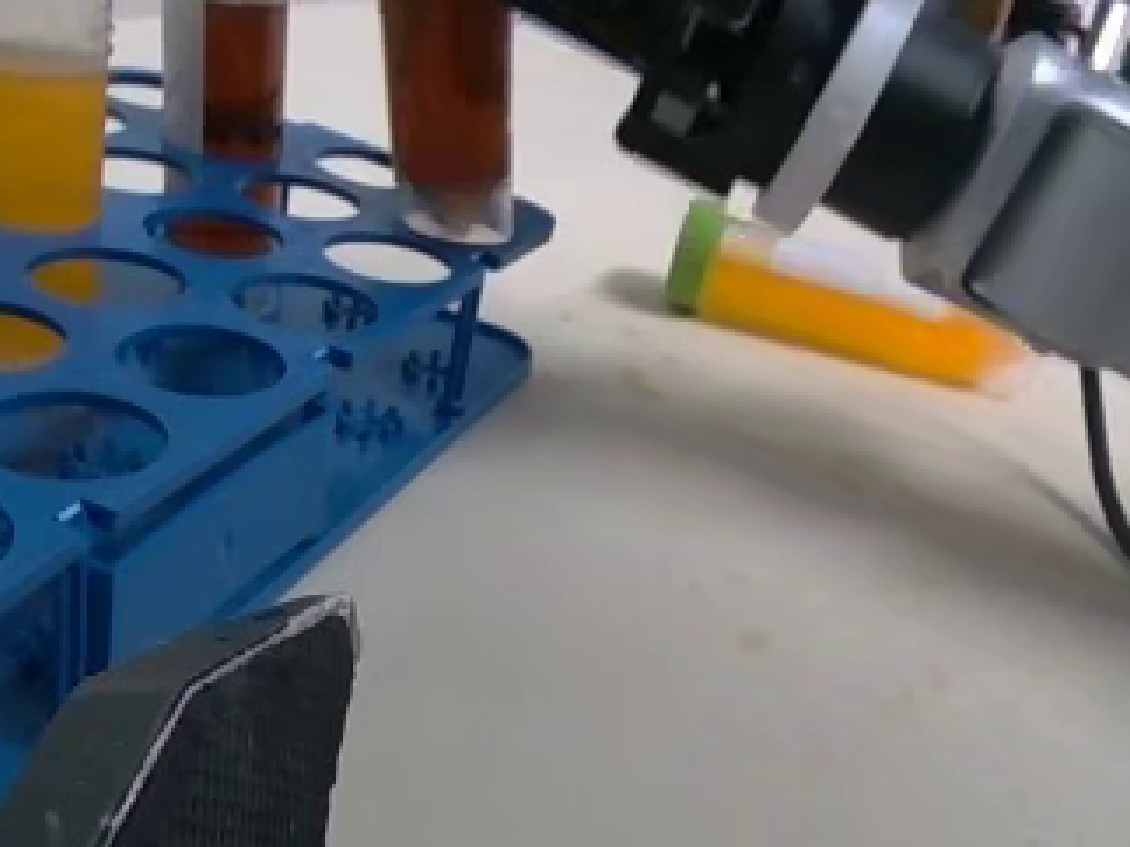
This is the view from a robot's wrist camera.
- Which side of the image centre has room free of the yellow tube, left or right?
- left
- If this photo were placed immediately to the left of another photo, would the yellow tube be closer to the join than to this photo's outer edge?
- yes
